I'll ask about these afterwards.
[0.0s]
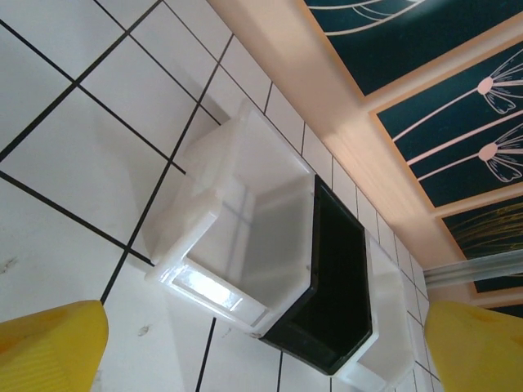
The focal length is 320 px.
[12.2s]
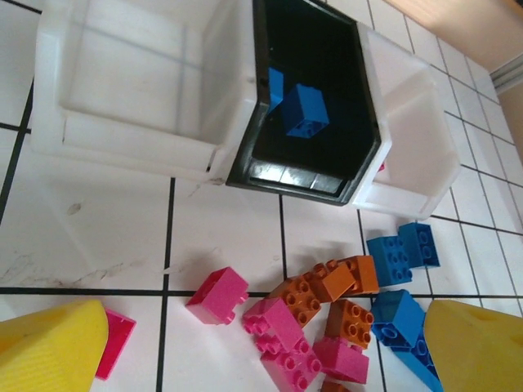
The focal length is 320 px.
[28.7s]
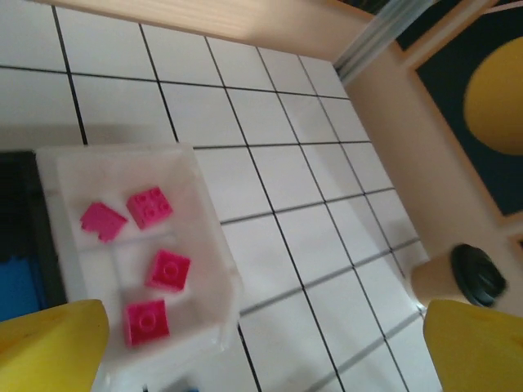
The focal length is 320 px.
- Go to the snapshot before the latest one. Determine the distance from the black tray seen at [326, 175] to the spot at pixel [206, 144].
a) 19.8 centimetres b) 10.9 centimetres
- b
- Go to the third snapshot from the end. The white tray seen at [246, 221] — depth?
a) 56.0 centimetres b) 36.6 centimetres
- b
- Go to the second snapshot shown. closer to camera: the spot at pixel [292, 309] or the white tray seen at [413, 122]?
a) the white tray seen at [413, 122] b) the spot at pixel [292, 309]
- b
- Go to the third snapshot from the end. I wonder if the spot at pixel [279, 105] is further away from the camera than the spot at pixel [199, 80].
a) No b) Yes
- b
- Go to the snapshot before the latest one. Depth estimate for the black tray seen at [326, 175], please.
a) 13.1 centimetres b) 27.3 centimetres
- b
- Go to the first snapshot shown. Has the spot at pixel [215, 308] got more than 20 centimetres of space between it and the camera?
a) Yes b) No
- a
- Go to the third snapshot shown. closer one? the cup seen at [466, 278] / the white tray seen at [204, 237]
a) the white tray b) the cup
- a
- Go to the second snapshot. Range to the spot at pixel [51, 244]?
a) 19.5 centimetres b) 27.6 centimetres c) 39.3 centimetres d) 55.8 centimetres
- a
